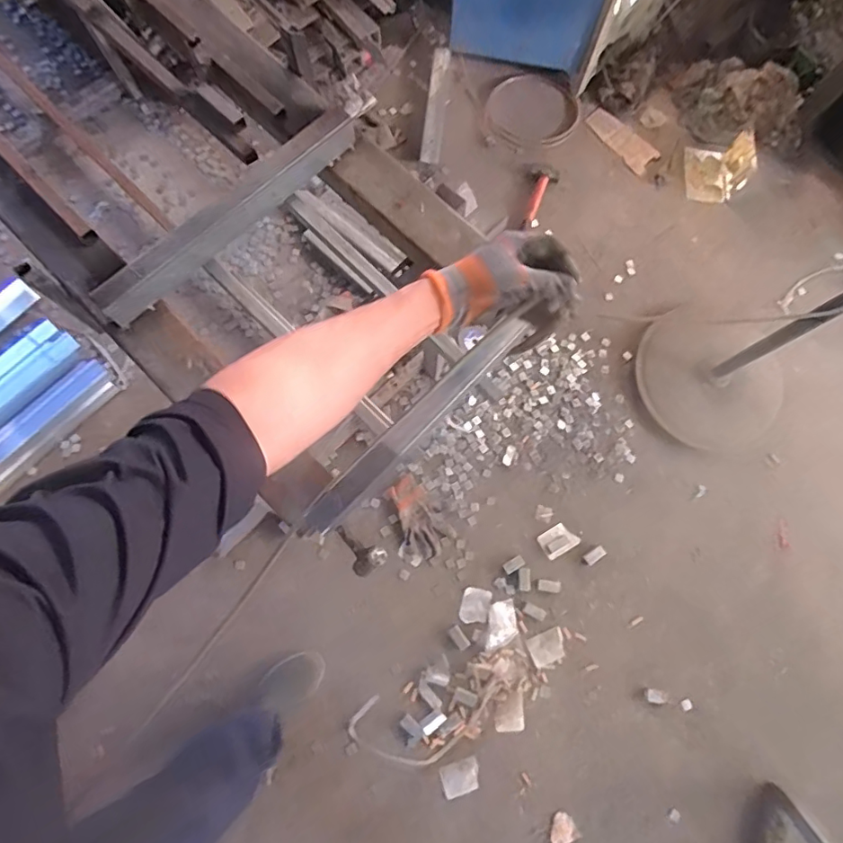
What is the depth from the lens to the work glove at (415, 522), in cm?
139.4
